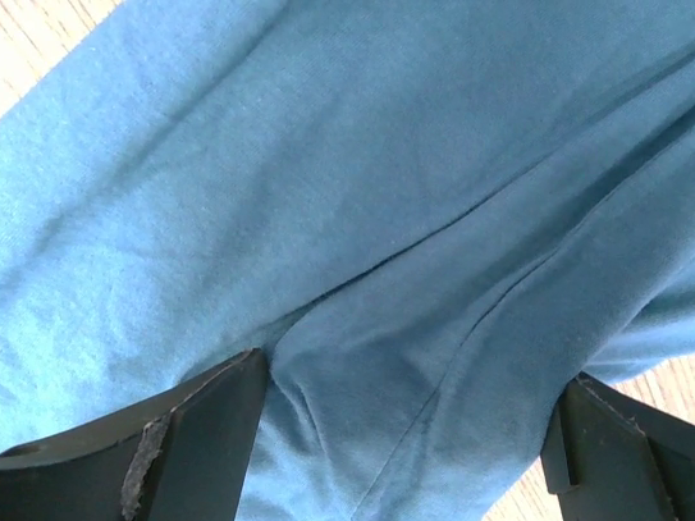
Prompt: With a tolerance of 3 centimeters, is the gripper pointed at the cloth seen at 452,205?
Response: No

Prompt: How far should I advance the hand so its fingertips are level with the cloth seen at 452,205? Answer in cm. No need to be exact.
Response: 2 centimeters

